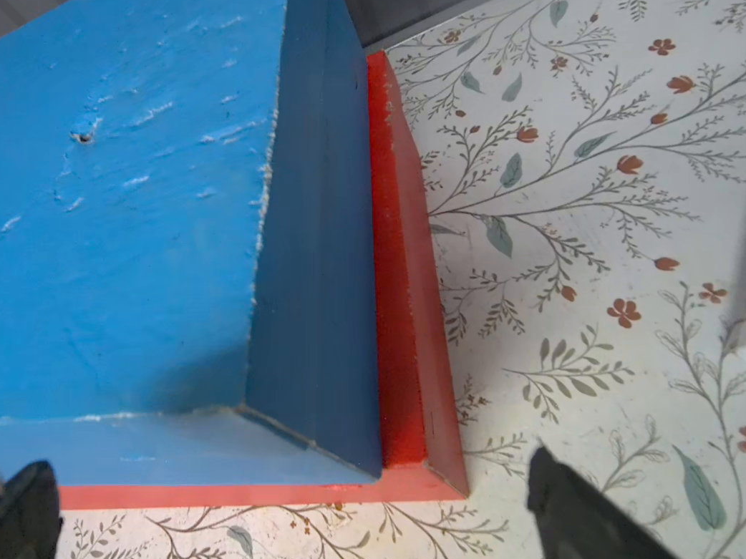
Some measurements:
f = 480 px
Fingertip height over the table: 0.23 meters.
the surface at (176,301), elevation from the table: 0.24 meters.
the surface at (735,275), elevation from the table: 0.00 meters.
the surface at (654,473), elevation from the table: 0.00 meters.
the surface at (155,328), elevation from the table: 0.24 meters.
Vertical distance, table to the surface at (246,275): 0.24 meters.
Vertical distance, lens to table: 0.33 meters.
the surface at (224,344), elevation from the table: 0.24 meters.
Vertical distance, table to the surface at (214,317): 0.24 meters.
